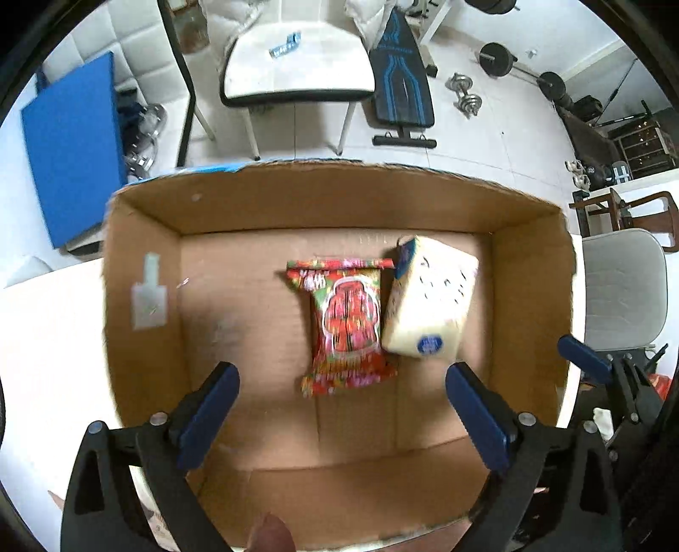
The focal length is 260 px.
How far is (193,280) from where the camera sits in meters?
0.19

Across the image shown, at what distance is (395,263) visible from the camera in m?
0.21

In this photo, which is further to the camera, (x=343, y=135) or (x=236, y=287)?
(x=343, y=135)

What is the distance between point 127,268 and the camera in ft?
0.38

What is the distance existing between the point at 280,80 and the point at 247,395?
2.293 feet

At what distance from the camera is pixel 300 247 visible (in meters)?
0.20

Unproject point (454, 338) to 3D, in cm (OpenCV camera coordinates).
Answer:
(8.8, 4.7, 18.4)

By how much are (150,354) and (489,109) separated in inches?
66.09

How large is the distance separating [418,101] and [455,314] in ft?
3.51

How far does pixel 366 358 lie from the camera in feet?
0.62

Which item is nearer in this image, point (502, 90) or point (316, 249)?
point (316, 249)

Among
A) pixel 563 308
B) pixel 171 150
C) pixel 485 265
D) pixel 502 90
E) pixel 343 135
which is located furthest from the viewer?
pixel 502 90

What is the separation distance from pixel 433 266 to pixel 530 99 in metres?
2.03

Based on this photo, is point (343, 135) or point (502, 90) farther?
point (502, 90)

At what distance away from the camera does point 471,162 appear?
1.03m

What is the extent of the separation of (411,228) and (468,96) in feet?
4.21

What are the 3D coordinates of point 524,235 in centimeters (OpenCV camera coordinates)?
(16.8, -3.8, 19.3)

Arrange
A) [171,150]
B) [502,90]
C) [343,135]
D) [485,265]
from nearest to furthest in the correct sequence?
[485,265] → [171,150] → [343,135] → [502,90]

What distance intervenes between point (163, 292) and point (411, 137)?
1.10 metres

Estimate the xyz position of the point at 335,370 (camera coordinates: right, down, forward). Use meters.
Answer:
(-0.003, 0.070, 0.188)

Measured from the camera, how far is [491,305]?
0.772 ft

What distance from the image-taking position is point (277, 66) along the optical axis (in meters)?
0.52

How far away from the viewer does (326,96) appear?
57.1 cm
